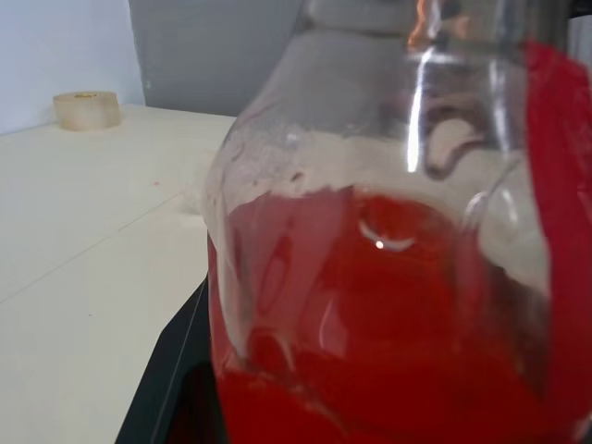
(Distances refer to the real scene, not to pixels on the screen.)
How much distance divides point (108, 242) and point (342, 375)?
0.274 m

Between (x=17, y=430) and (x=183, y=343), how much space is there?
157 millimetres

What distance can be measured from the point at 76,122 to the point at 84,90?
0.106 meters

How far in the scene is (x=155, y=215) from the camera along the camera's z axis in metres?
0.334

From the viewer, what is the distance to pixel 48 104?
0.607 metres

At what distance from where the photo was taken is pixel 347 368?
0.077 m

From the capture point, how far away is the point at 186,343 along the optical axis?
0.067 metres

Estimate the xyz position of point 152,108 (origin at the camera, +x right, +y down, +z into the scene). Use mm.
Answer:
(-304, -244, 757)

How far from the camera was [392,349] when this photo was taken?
83mm

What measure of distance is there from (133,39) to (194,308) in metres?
0.826

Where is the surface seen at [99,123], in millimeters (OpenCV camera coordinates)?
(-333, -171, 605)

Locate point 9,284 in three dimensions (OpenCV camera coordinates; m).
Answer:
(-0.199, 0.042, 0.247)

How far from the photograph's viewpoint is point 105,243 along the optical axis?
0.963ft

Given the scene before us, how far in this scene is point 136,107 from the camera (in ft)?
2.487

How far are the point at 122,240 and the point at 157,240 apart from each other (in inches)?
1.15

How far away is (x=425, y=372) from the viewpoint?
8.1cm

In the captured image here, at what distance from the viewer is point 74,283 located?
250 mm
